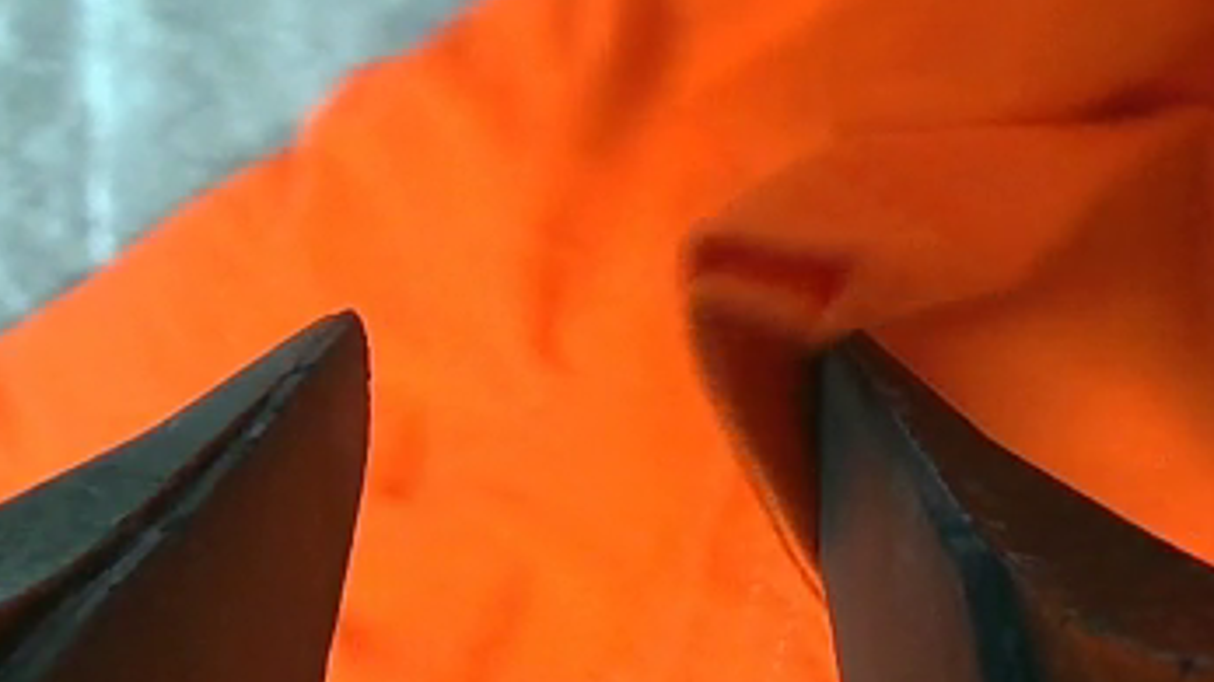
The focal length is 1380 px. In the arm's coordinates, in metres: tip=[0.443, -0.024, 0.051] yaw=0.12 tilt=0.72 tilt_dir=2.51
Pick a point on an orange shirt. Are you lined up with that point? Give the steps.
Orange shirt: at (1177, 15)
Going straight down, the gripper lands at: (691, 274)
Error right in the picture ~ 0.051 m
Error up in the picture ~ 0.040 m
Picture right, in the arm's axes = (cos(yaw), sin(yaw)) = (cos(0.12), sin(0.12)) = (0.993, 0.120)
Picture up, in the arm's axes = (-sin(yaw), cos(yaw)) = (-0.120, 0.993)
Move = error right * picture right + error up * picture up = 0.051 * (0.993, 0.120) + 0.040 * (-0.120, 0.993) = (0.046, 0.046) m
New position = tip + move = (0.443, -0.024) + (0.046, 0.046) = (0.489, 0.022) m
Length of the move = sqrt(0.046**2 + 0.046**2) = 0.065 m
Lined up (within 0.02 m)? 0.065 >= 0.02, so no
